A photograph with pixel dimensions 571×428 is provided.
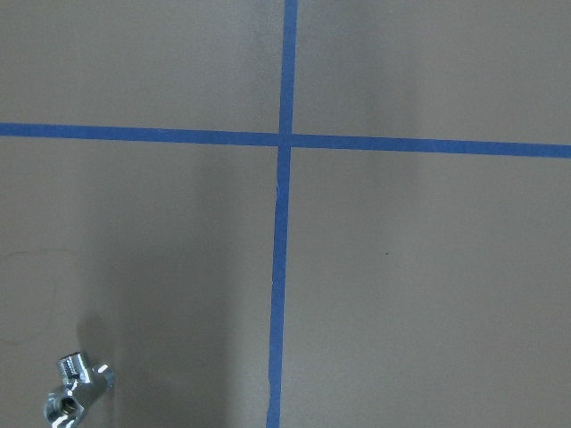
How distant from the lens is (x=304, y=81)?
1.041 feet

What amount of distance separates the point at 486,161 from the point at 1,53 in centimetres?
38.3

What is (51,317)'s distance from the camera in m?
0.312

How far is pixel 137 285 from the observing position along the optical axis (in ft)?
1.028

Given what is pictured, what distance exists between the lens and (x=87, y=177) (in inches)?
12.37

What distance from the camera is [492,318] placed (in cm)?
31.6

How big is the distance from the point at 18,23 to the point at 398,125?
30.3 cm

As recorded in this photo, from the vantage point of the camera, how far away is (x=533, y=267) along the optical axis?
318mm

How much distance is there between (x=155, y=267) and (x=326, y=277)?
13.0cm

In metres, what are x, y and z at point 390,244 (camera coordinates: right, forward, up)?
(0.080, 0.316, -0.025)

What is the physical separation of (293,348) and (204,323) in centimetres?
7.0

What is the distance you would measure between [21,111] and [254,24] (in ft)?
0.625

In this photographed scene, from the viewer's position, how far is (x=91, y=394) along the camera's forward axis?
0.911 ft

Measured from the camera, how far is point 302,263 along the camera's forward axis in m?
0.315

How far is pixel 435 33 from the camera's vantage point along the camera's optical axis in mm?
319

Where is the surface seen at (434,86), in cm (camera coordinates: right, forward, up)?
(11.5, 31.8, 9.7)

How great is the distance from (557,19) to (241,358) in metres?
0.361

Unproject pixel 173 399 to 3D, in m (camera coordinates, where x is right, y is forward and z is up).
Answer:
(-0.085, 0.312, -0.143)
